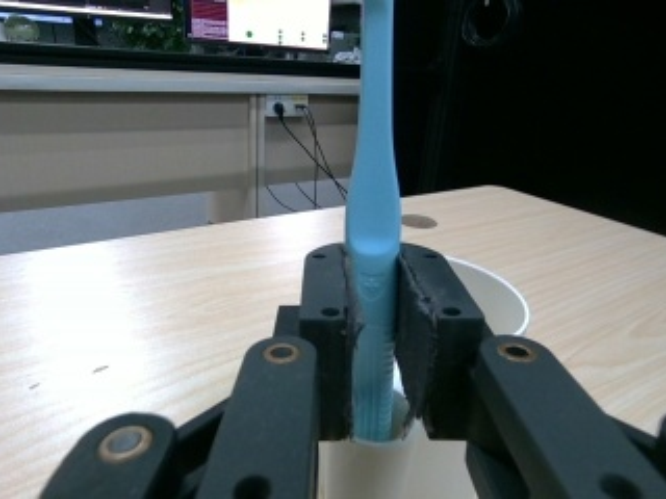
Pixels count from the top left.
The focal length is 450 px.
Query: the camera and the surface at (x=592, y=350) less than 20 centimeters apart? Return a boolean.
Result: false
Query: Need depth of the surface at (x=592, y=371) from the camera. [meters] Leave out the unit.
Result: 0.288
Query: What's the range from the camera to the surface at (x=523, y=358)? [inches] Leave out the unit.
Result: 2.6
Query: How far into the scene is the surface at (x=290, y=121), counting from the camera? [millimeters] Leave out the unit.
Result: 1502
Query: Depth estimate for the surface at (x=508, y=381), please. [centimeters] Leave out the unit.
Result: 6.2
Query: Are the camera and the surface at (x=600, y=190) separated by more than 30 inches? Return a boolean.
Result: true
